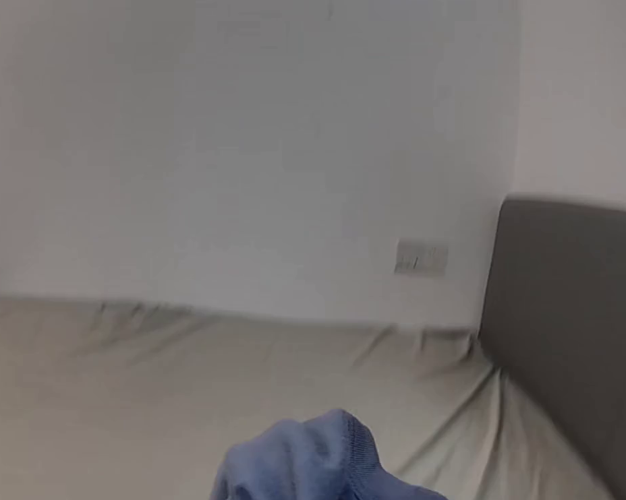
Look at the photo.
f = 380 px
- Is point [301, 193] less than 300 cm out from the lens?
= Yes
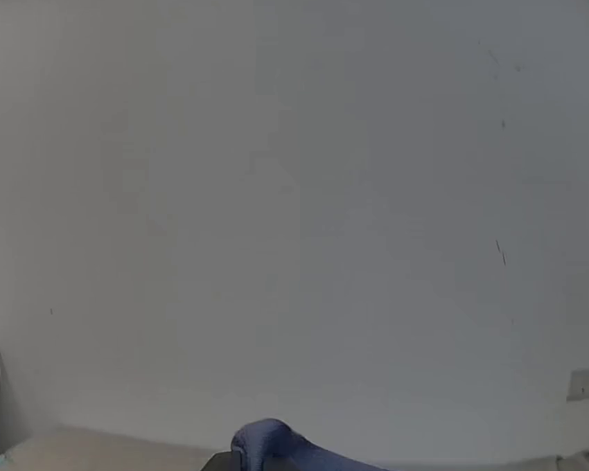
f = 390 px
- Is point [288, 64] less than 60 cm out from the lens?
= No
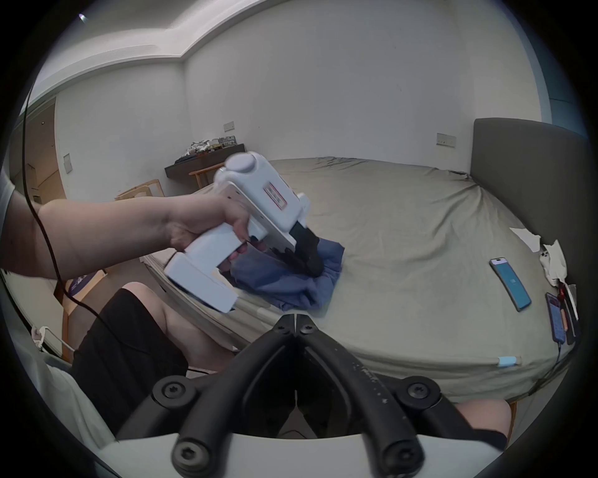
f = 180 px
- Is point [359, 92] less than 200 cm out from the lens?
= Yes
